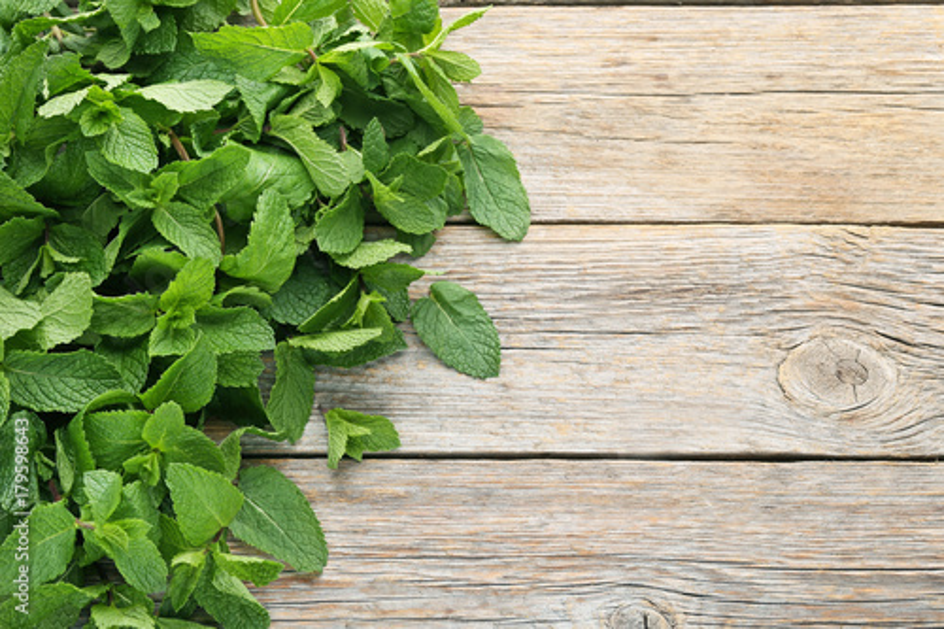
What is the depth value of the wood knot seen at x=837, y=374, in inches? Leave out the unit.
22.8
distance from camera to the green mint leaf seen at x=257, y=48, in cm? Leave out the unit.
54.4
